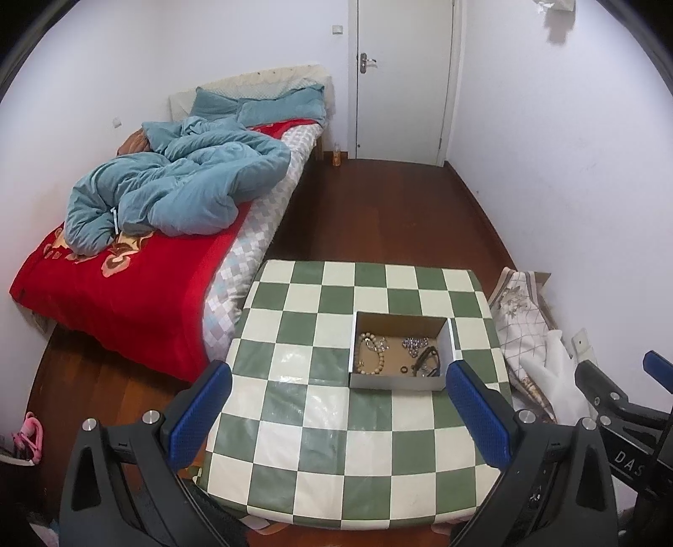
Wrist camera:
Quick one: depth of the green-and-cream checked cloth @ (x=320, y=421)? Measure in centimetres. 40 centimetres
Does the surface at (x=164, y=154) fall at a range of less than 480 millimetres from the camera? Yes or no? No
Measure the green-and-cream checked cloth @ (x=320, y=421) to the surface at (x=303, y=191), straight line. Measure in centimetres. 171 centimetres
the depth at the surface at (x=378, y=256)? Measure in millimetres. 1341 millimetres
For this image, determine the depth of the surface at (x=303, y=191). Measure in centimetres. 181 centimetres
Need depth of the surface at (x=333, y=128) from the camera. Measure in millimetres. 2023 millimetres
